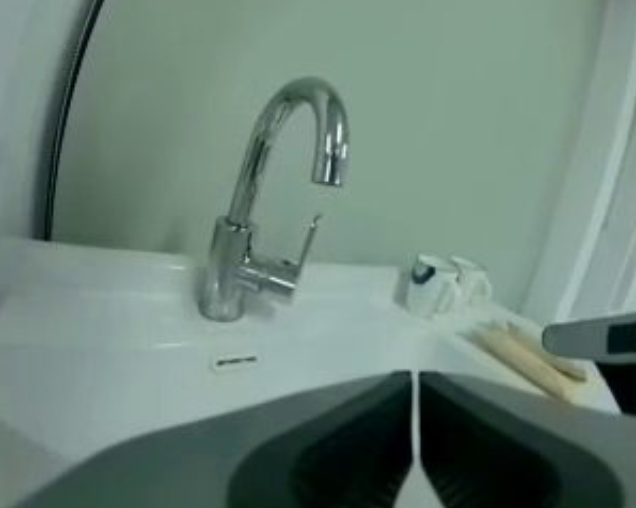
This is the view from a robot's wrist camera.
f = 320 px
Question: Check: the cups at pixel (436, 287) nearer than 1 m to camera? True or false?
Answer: true

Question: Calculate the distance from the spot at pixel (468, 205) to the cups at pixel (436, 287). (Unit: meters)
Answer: Looks like 0.428 m.

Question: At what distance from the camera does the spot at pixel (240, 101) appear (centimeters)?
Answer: 47.4 cm or so.

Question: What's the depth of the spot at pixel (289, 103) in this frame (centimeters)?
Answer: It's about 26.7 cm away.

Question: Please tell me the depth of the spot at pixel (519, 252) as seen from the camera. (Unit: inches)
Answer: Estimated at 41.1 in.

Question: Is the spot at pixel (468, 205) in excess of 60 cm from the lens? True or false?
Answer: true

